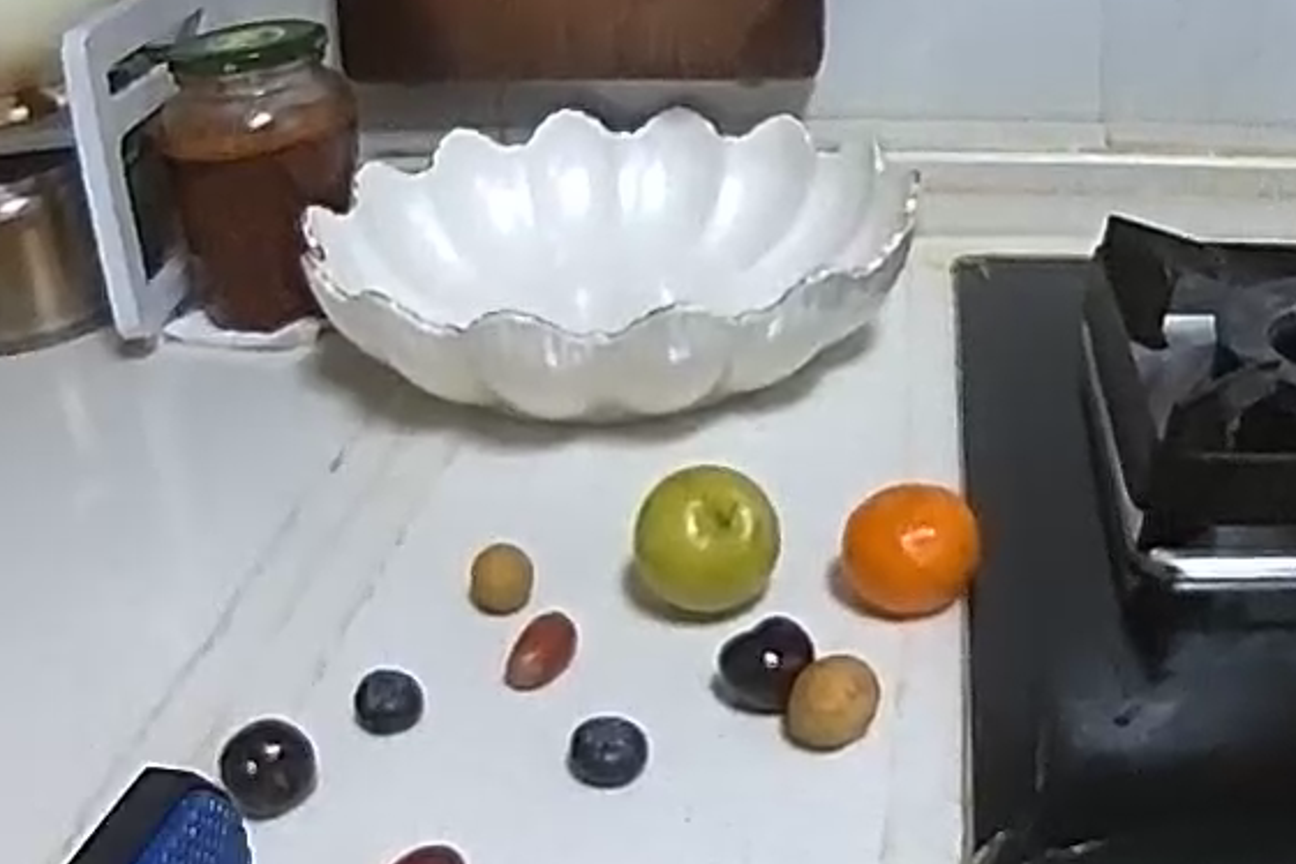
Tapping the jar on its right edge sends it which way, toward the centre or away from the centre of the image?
away from the centre
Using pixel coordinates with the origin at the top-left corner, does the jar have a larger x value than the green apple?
no
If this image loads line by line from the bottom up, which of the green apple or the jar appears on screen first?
the green apple
